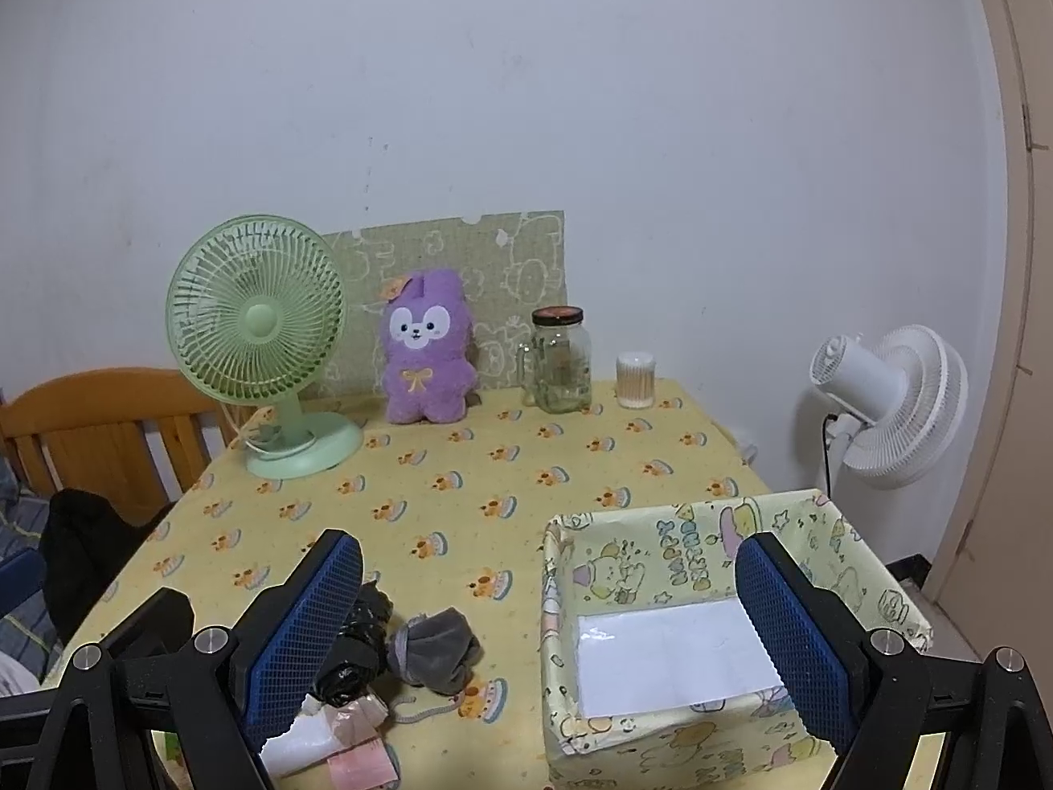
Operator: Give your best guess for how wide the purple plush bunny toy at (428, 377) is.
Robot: 12.0 cm
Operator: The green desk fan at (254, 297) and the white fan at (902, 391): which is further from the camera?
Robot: The white fan
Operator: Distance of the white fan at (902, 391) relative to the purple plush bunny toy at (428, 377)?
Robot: 73.4 cm
